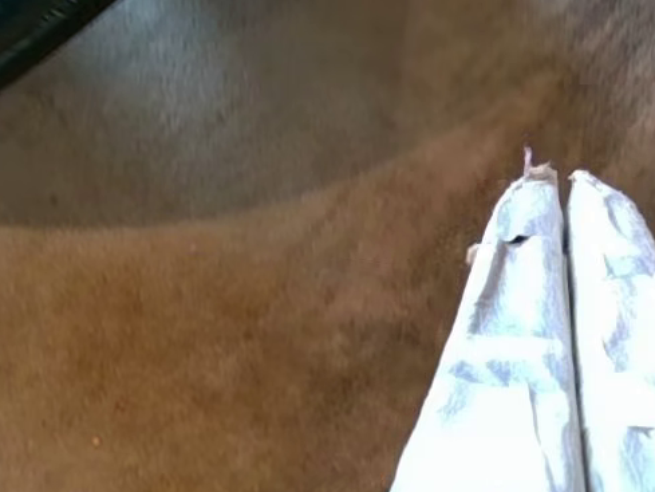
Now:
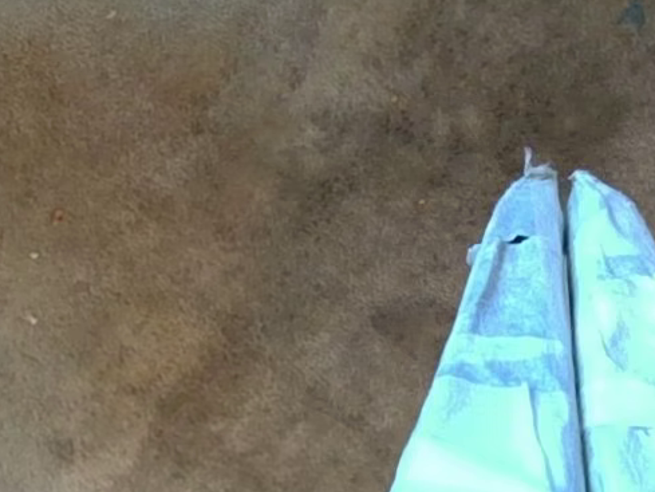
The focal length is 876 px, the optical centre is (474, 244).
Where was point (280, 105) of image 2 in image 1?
[316, 316]
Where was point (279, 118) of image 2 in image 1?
[314, 327]
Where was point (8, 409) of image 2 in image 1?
out of view
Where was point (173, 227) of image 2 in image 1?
[217, 416]
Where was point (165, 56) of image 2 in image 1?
[229, 279]
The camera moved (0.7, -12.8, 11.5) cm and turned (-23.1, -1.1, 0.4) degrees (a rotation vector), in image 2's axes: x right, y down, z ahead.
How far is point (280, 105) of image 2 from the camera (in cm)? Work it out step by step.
In image 1: (316, 316)
Lens distortion: small
Corrected for the turn = (316, 316) rotated by (23.1, 1.1, -0.4) degrees = (325, -46)
Parallax in y = -46 − 105 = -151 px
Pixels from centre = -46 − 244 = -290 px
Depth = (focal length × move down − pixels from centre × move ahead) / parallax = (876 × (-12.8) − (-290) × 11.5) / (-151) = (-11212.8 − (-3335)) / (-151) = -7877.8 / (-151) = 52.2 cm
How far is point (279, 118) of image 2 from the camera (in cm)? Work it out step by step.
In image 1: (314, 327)
Lens distortion: small
Corrected for the turn = (314, 327) rotated by (23.1, 1.1, -0.4) degrees = (324, -34)
Parallax in y = -34 − 118 = -152 px
Pixels from centre = -34 − 244 = -278 px
Depth = (focal length × move down − pixels from centre × move ahead) / parallax = (876 × (-12.8) − (-278) × 11.5) / (-152) = (-11212.8 − (-3197)) / (-152) = -8015.8 / (-152) = 52.7 cm
